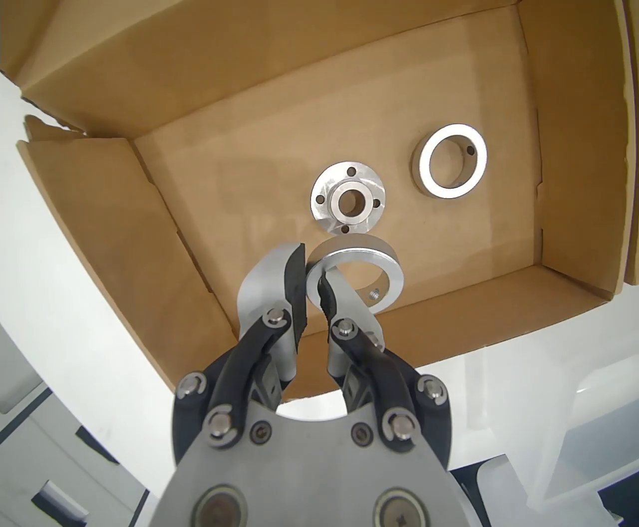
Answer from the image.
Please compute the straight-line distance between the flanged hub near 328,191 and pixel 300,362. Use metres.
0.143

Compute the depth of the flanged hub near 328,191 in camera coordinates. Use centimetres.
17.6

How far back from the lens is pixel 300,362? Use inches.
8.1

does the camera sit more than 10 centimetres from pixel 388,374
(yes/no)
no

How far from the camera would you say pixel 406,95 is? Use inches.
6.4

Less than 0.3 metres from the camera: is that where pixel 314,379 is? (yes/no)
yes

